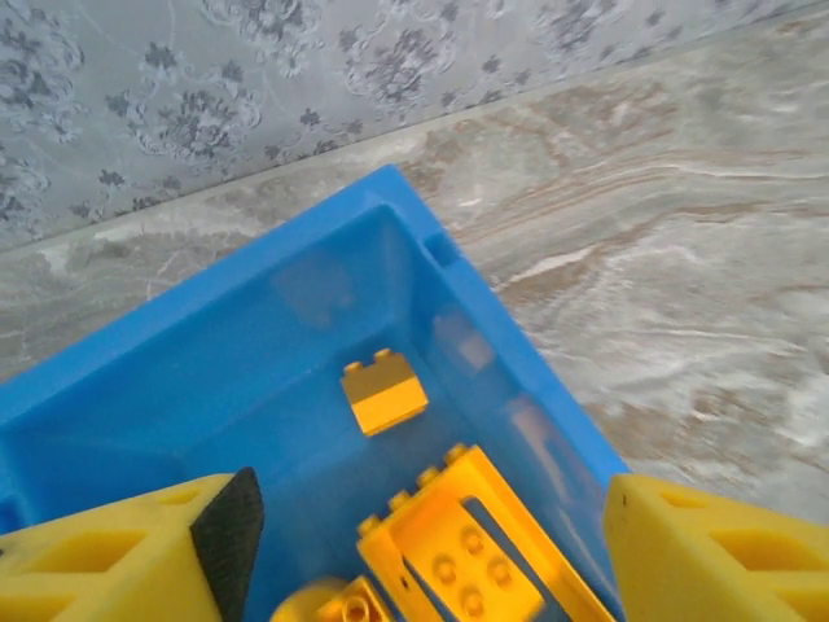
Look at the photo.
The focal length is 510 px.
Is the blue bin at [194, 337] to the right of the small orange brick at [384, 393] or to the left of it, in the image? Left
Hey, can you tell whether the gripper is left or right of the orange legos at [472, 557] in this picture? Left
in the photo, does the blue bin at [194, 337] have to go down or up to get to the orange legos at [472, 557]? Down
